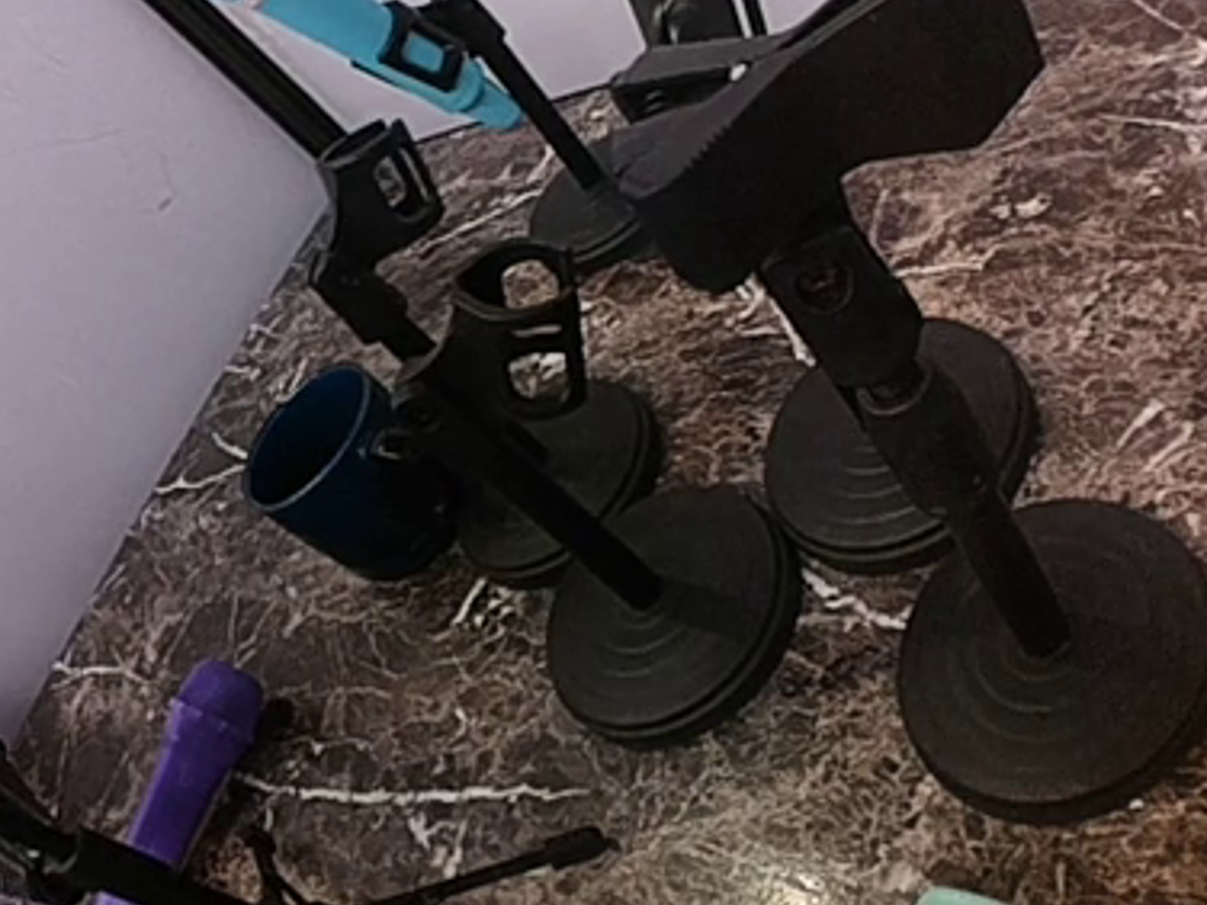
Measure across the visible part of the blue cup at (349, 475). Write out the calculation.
Physical span ~ 11.7 cm
Edge pixels: (280, 406), (434, 561)
Span in the image = sqrt((434 - 280)**2 + (561 - 406)**2) = 218 px
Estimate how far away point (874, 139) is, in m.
0.180
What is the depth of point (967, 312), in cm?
42.0
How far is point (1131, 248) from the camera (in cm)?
37.9
